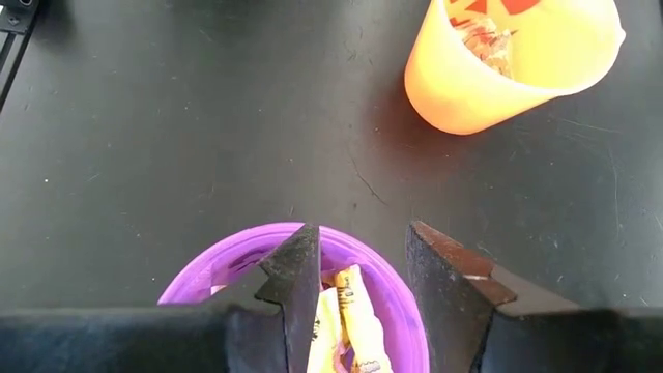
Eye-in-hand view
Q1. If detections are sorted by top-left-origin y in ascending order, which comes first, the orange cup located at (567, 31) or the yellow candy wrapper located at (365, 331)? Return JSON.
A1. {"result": "the orange cup"}

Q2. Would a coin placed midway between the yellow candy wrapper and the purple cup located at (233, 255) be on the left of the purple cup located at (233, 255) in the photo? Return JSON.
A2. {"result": "no"}

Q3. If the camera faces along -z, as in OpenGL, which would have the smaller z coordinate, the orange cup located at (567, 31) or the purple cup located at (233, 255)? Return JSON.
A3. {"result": "the orange cup"}

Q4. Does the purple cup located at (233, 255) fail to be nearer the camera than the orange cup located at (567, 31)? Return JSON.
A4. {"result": "no"}

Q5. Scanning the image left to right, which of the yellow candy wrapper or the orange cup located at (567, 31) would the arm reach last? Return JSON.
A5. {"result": "the orange cup"}

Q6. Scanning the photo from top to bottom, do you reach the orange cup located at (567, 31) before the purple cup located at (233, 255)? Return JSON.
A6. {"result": "yes"}

